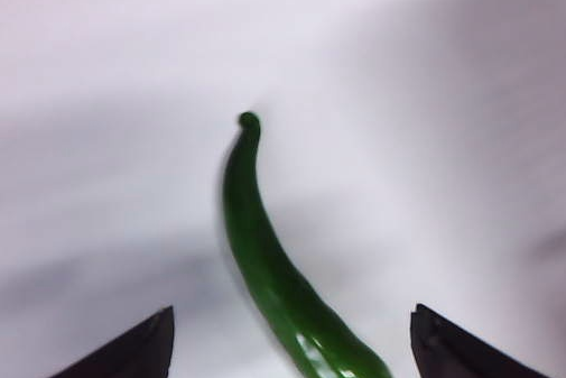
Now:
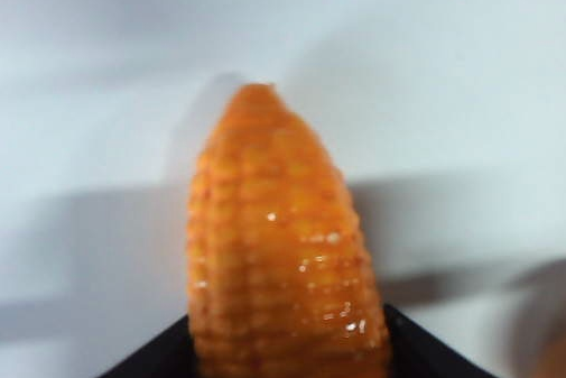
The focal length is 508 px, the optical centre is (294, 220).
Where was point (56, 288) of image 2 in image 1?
out of view
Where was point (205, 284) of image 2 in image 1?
out of view
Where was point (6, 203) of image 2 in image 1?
out of view
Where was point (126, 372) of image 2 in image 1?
on the gripper
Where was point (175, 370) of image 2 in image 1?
on the gripper
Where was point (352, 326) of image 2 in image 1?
out of view
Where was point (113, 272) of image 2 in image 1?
out of view
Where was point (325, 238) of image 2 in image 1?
out of view
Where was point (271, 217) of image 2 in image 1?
out of view
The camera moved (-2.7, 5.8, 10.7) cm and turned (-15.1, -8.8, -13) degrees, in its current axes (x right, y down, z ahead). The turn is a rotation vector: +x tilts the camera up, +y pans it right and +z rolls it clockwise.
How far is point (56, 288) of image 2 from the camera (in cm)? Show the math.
Same point in image 1: out of view, so can't triangulate
Estimated depth ≈ 14.1 cm
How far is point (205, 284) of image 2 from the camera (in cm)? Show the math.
Same point in image 1: out of view, so can't triangulate
Estimated depth ≈ 10.3 cm
